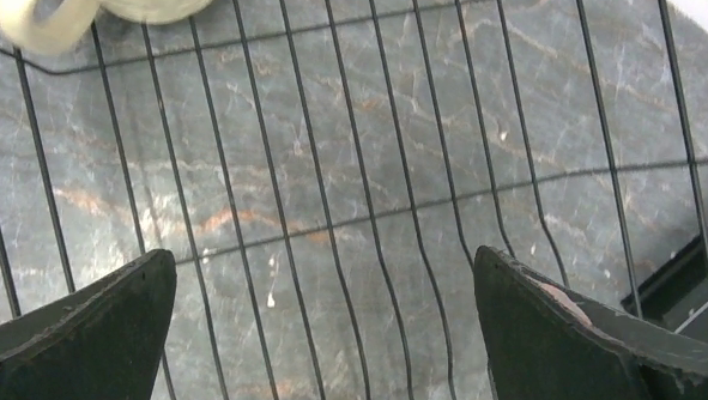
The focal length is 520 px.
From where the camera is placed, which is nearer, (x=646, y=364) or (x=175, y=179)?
(x=646, y=364)

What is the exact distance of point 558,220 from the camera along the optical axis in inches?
14.15

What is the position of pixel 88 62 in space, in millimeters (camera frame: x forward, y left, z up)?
(293, 156, 80)

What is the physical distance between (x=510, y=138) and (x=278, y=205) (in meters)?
0.161

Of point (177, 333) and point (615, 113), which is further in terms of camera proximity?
point (615, 113)

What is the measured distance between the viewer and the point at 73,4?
243 mm

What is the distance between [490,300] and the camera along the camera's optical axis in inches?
5.29

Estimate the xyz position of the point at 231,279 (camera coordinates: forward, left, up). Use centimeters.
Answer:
(31.4, 7.5, -4.9)

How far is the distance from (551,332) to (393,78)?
10.06 inches

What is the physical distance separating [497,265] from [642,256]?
296mm

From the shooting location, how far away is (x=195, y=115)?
0.307m

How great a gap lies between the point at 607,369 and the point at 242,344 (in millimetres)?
267

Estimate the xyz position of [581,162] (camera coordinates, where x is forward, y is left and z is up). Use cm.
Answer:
(36.2, -15.6, 2.6)

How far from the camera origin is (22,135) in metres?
0.287

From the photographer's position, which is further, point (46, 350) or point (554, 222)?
point (554, 222)

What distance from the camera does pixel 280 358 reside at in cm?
32.0

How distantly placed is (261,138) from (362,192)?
0.234 ft

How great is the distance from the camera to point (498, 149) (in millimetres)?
349

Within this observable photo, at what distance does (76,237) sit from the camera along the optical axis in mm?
294

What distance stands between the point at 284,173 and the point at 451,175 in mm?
108

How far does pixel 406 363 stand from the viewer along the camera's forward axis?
1.026ft

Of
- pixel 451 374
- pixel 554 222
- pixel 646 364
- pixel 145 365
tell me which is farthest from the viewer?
pixel 554 222

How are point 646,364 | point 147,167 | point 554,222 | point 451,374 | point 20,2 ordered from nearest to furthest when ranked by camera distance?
point 646,364
point 20,2
point 147,167
point 451,374
point 554,222
